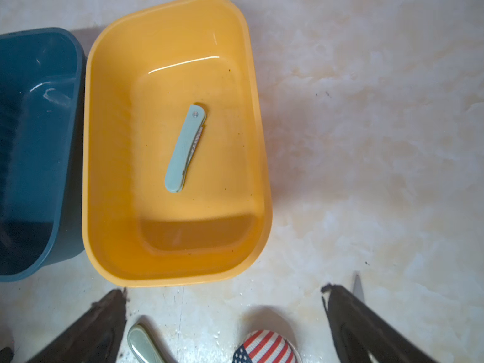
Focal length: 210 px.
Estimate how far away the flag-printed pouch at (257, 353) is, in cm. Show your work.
Real size ≈ 5.5 cm
Edges: (234, 353), (297, 353)
Size in the image = 297 − 234 = 63 px
Distance from the camera = focal length × real size / size in the image = 210 × 5.5 / 63 = 18.3 cm
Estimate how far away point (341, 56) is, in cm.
24.2
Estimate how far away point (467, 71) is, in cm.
21.9
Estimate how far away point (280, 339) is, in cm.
18.7
